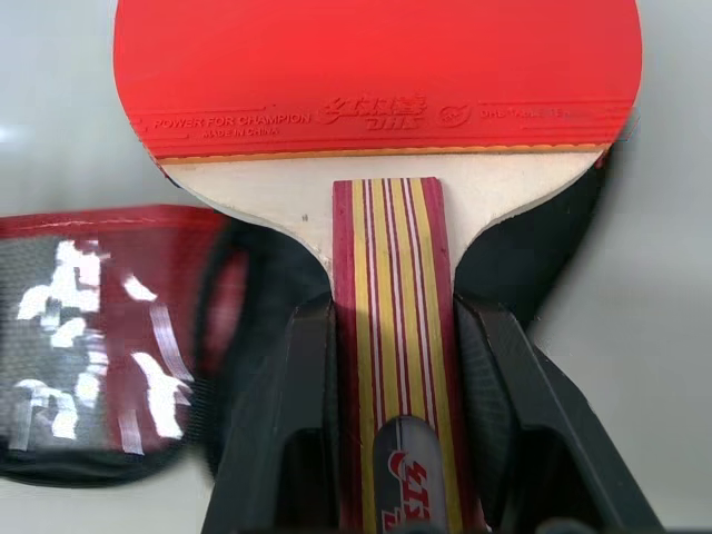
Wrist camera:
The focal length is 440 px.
Query: the depth at point 485,52, in cm?
Result: About 10.9 centimeters from the camera.
Query: What is the true 3D distance from point 533,78 to point 619,55, in cm?
Result: Somewhere around 2.2 centimeters.
Query: Estimate the real-world distance between point 417,496 and point 363,243. [cm]
Result: It's about 4.8 centimeters.
Query: Along the camera's depth axis, how much farther is point 363,243 than point 417,496, in cm?
Result: My estimate is 2.3 centimeters.
Query: the depth at point 533,78, in cm?
Result: Point 533,78 sits about 10.8 centimeters away.
Query: distance from camera to point 619,55, in cm?
Result: Roughly 10.8 centimeters from the viewpoint.
